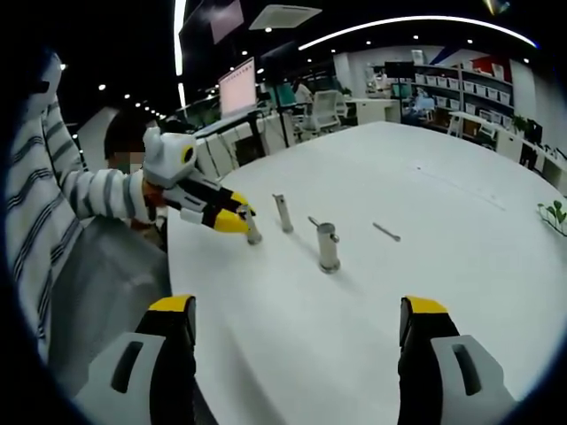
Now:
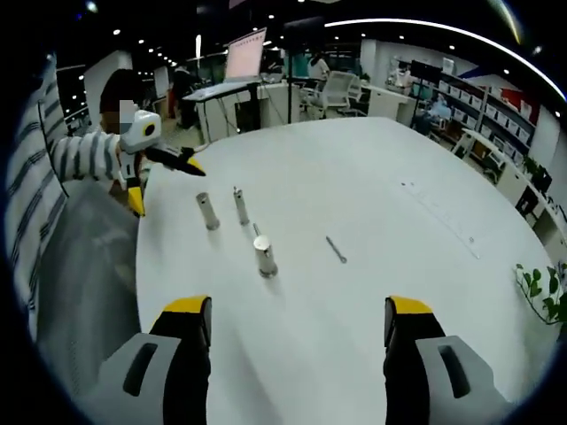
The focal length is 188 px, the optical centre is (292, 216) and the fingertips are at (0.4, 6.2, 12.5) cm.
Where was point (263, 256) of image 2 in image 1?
[330, 244]
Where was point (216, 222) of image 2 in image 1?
[258, 237]
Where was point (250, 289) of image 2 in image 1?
[316, 287]
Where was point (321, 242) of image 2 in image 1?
[369, 228]
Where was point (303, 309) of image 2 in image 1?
[377, 291]
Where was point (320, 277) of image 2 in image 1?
[381, 258]
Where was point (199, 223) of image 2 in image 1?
[241, 240]
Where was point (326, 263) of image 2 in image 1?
[381, 245]
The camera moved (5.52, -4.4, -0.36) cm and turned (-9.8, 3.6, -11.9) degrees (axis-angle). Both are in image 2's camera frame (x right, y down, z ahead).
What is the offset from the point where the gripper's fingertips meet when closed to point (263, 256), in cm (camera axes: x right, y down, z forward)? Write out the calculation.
In image 1: (330, 244)
Lens distortion: small
With the camera's turn undone = (330, 244) rotated by (9.8, -3.6, 11.9) degrees = (314, 218)
Disparity in x = 314 − 263 = 51 px
Pixels from centre = 314 − 292 = 22 px
Depth = (focal length × move right − pixels from centre × move ahead) ÷ disparity = (188 × 5.52 − 22 × (-0.36)) ÷ 51 = (1037.76 − (-7.92)) ÷ 51 = 1045.68 ÷ 51 = 20.5 cm
Right of the camera = (x − centre x) × depth ÷ focal length = (263 − 292) × 20.5 ÷ 188 = -3.2 cm
Down from the camera = (y − centre y) × depth ÷ focal length = (256 − 216) × 20.5 ÷ 188 = 4.4 cm
From the fingertips = (right, down, depth) − fingertips = (-3.2, 4.4, 20.5) − (0.4, 6.2, 12.5) = (-3.6, -1.8, 8.0) cm
Would the fingertips close on that exact spot? no
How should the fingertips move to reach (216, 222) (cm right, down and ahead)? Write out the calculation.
In image 1: (258, 237)
Lens distortion: too large to triangulate
Depth ≈ 29.5 cm
Right of the camera ≈ -12.6 cm
Down from the camera ≈ 1.0 cm
From the fingertips = (right, down, depth) − fingertips = (-12.6, 1.0, 29.5) − (0.4, 6.2, 12.5) = (-13.0, -5.2, 17.0) cm
Would the fingertips close on that exact spot? no
